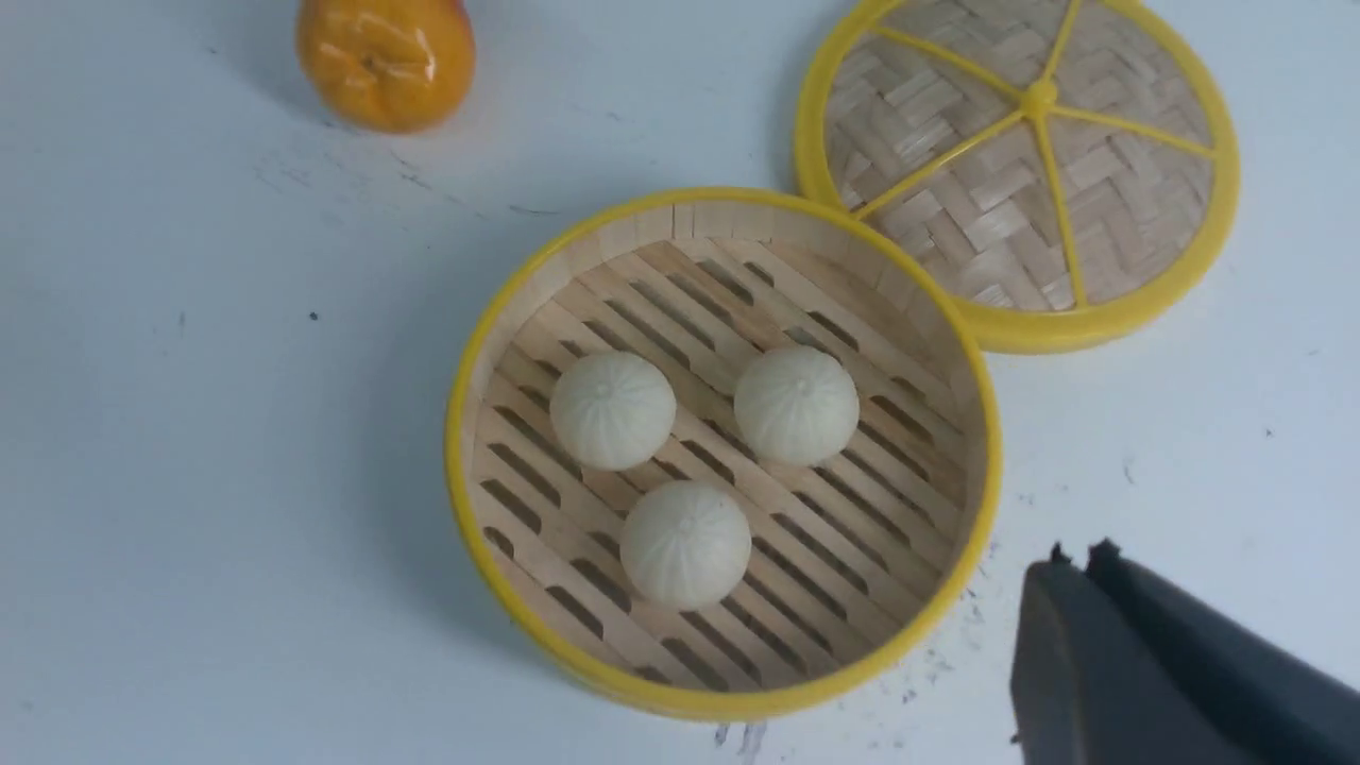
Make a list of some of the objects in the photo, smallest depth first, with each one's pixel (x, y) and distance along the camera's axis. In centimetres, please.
- round bamboo steamer basket: [859, 554]; 40.1 cm
- orange fruit: [393, 66]; 44.7 cm
- woven bamboo steamer lid: [1067, 171]; 45.7 cm

